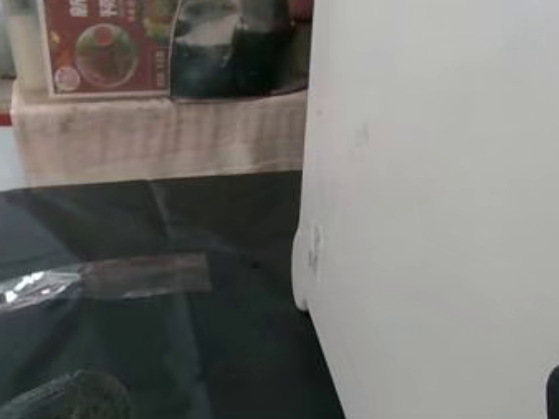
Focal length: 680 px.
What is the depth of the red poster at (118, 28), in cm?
98.8
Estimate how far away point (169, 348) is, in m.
0.437
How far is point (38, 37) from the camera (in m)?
1.015
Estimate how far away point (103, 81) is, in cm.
104.9
